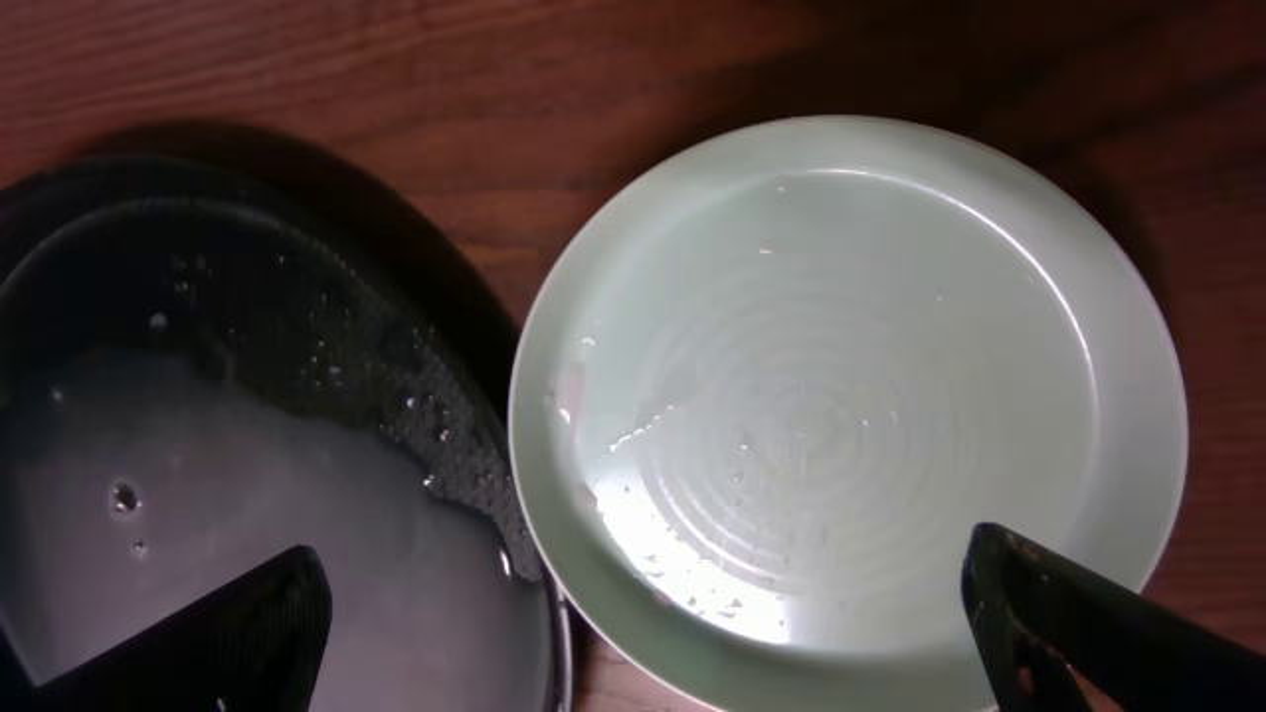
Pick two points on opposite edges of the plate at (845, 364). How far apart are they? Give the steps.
Physical size ≈ 19.3 cm
Edge pixels: (511, 413), (1183, 413)
Size in pixels = 1183 − 511 = 672 px
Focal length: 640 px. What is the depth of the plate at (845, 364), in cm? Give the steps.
Distance from the camera = focal length × physical size ÷ size in pixels = 640 × 19.3 ÷ 672 = 18.4 cm
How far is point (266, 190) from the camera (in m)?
0.24
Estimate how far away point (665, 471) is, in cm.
22.3
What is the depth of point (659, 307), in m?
0.21
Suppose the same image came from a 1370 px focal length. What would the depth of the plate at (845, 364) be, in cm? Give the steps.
Distance from the camera = focal length × physical size ÷ size in pixels = 1370 × 19.3 ÷ 672 = 39.3 cm
